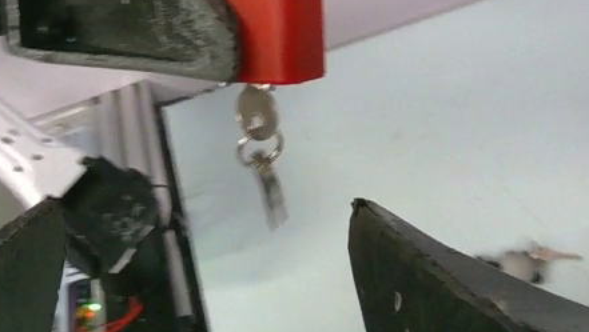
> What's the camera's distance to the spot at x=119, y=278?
The depth is 49.7 centimetres.
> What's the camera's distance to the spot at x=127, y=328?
The depth is 51.5 centimetres.
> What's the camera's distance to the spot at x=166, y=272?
The depth is 54.5 centimetres.
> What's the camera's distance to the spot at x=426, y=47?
The depth is 71.9 centimetres.
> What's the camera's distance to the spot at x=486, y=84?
The depth is 66.2 centimetres.
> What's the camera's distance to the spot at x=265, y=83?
The depth is 13.6 centimetres.
